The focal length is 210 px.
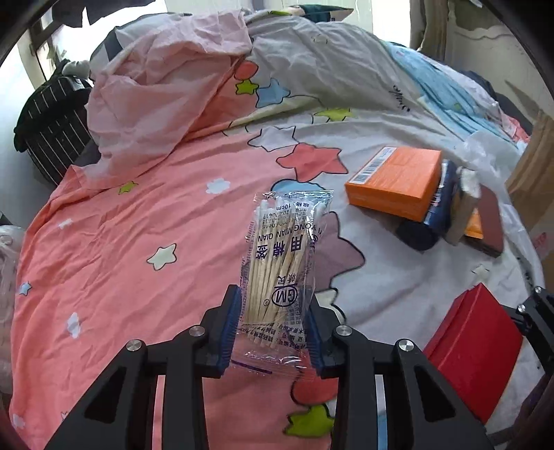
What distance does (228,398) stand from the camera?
113mm

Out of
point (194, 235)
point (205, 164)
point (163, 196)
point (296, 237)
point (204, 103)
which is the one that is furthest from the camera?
point (204, 103)

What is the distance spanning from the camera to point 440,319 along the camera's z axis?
119 millimetres

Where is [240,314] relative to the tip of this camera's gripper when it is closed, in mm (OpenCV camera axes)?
(-15, 8, -19)

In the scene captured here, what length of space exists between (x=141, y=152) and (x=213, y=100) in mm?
142

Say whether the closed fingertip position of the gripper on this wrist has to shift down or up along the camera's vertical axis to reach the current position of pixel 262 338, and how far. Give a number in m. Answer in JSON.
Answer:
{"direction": "down", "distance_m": 0.024}

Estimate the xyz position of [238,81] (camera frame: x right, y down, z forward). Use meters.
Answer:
(-0.052, -0.260, 0.285)

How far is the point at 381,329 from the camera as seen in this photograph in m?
0.129

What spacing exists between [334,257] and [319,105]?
0.283m

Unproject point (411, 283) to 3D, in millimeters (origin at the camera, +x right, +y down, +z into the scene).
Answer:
(115, 37, 143)

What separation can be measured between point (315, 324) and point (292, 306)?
29 millimetres

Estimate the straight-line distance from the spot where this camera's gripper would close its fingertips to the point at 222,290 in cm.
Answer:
4.9

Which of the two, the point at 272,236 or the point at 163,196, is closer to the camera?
the point at 272,236

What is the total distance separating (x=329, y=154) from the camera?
0.786ft

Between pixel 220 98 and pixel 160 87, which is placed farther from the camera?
pixel 220 98

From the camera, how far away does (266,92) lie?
296mm

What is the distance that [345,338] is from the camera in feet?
0.238

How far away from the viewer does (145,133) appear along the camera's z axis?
26.1 centimetres

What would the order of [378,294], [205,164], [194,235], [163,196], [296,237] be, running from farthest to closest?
[205,164] > [163,196] > [194,235] > [378,294] > [296,237]

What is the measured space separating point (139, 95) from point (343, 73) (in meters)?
0.337

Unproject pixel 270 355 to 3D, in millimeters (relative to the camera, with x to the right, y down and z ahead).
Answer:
(1, 68, 110)

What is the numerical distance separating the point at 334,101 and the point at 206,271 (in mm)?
336

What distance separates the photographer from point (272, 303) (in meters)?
0.116

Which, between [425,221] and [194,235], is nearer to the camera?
[425,221]

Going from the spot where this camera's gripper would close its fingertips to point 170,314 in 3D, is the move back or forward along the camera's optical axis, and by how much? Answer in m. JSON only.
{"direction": "forward", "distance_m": 0.023}

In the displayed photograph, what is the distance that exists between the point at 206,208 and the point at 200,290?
88 mm

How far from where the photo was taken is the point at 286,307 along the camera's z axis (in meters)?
0.114
